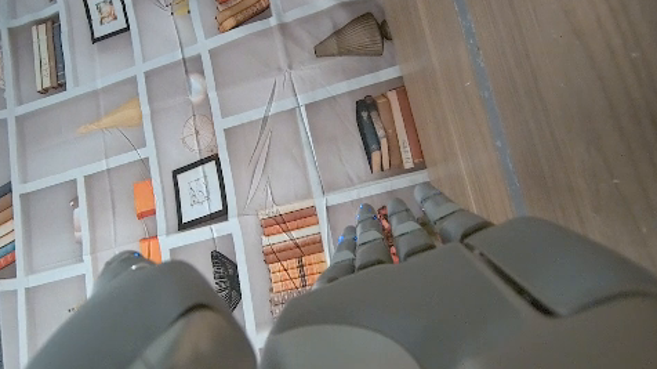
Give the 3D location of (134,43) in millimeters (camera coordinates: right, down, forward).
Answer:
(-391, -261, 620)

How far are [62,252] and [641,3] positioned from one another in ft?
2.635

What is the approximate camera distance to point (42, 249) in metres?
0.592

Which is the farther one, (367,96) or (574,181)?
(367,96)

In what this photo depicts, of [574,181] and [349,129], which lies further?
[349,129]

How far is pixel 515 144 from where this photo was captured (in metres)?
0.223

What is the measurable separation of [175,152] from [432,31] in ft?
1.556

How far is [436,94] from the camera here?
37.3 cm

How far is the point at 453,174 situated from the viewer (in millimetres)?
381

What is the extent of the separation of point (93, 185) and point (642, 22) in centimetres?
74.8

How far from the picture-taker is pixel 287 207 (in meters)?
0.530

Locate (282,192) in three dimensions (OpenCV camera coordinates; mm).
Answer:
(-81, 14, 534)

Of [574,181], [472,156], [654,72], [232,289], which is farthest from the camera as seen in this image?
[232,289]

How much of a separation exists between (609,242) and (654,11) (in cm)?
10.0

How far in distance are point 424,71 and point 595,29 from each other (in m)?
0.270

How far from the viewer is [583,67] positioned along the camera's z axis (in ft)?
0.489

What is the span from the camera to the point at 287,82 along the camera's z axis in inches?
21.89

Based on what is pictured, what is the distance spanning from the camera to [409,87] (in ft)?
1.647

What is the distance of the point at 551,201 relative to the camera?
19.8 centimetres

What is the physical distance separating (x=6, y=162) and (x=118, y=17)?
0.361 meters

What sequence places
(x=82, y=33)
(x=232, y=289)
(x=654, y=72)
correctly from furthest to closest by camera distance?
(x=82, y=33), (x=232, y=289), (x=654, y=72)

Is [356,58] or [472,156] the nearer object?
[472,156]

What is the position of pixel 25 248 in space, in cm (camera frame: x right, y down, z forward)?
(-59.6, 11.5, 59.8)
